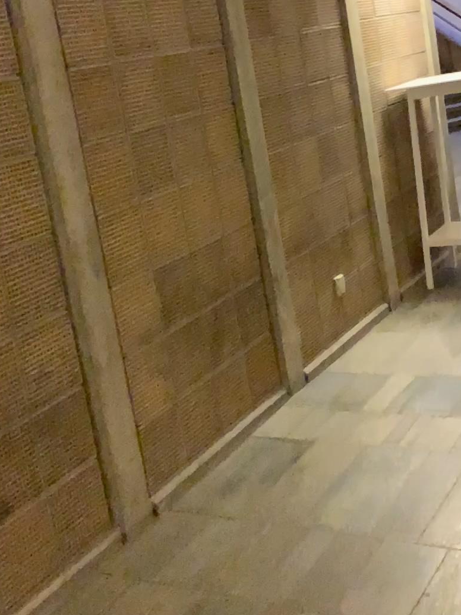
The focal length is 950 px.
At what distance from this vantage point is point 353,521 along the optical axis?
3109mm

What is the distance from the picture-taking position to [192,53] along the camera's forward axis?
367 centimetres

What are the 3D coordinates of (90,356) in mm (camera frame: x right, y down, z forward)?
(-459, 159, 3131)

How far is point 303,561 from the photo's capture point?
2933 mm

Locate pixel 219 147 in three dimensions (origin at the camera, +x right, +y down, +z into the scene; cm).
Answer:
(-4, -65, 382)

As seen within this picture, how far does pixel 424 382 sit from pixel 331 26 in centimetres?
189

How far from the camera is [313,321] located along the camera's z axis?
4509mm

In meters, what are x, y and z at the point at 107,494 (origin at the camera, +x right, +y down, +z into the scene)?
(-0.41, 0.61, 3.22)

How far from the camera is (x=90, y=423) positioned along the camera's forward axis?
10.3ft

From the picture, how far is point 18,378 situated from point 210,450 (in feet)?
3.57

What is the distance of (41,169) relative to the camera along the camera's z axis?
2.93 m

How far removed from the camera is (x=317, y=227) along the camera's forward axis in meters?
4.56

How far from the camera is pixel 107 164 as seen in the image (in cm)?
322

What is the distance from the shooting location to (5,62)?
2.80m
